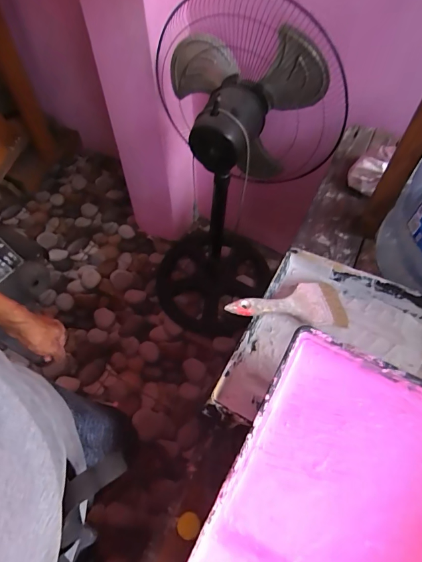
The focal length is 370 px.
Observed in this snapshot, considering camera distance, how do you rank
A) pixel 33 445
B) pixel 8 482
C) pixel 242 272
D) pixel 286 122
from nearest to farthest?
pixel 8 482 < pixel 33 445 < pixel 286 122 < pixel 242 272

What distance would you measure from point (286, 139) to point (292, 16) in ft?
1.170

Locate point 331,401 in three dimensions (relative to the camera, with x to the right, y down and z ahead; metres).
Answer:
(0.143, 0.144, 0.449)

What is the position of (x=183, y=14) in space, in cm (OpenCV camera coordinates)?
(-6.0, -58.2, 79.1)

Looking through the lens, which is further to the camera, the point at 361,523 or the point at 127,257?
the point at 127,257

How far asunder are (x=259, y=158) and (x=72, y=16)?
778 millimetres

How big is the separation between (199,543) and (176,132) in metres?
0.990

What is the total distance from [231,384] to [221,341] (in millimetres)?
900

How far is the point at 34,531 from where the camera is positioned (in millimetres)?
299

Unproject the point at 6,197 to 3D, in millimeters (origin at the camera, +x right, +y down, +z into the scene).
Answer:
(-994, -410, 1776)

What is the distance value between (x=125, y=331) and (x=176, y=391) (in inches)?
12.21

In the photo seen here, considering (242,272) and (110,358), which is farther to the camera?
(242,272)

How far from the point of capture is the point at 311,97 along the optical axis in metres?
0.839

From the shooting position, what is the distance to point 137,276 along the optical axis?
5.136ft

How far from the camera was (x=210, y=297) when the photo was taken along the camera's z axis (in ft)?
4.992

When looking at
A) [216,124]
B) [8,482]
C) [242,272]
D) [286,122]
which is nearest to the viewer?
[8,482]

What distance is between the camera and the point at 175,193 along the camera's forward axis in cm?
137.6

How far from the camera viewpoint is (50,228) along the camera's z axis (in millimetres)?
1684

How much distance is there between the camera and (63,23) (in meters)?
1.228

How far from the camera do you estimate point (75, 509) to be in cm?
35.5

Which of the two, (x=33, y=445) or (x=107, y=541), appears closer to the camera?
(x=33, y=445)

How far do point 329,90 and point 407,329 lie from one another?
0.535 m

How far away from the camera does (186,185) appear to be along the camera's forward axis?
1299 millimetres
